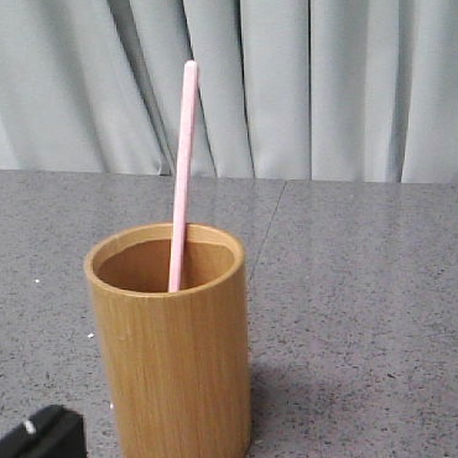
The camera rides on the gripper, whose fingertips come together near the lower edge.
range to the thin pink-white chopstick (meters): 0.336
the bamboo cylinder left/right of gripper: left
depth to the bamboo cylinder (meters): 0.294
left or right from the fingertips to the thin pink-white chopstick: left
vertical aim offset for the thin pink-white chopstick, gripper frame (meters; use signs: + is down): -0.061
